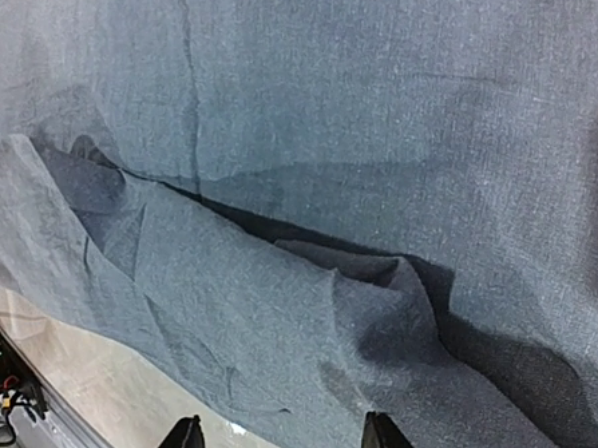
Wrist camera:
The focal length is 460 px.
- Work out how far the spot at (x=75, y=19) is from the spot at (x=204, y=141). Measure in inches. Number only.
= 5.9
- Work out how far the spot at (x=450, y=380) is from the spot at (x=521, y=210). Measure in inches. Number only.
= 2.4
- Work out how far the spot at (x=208, y=369) is from the spot at (x=427, y=436). Measure in inches. Number only.
= 4.9
- Camera distance of the spot at (x=75, y=19), in inches? Number only.
= 10.0
- nearer the camera? the spot at (x=204, y=141) or the spot at (x=130, y=413)
= spot at (x=204, y=141)
- depth check: the spot at (x=208, y=369) beyond the spot at (x=521, y=210)?
= yes
- If I'm looking through this camera, how far away is the spot at (x=450, y=380), in inches? Number only.
= 5.5
- How far back from the lens is the spot at (x=427, y=436), in inches? Number only.
= 5.3
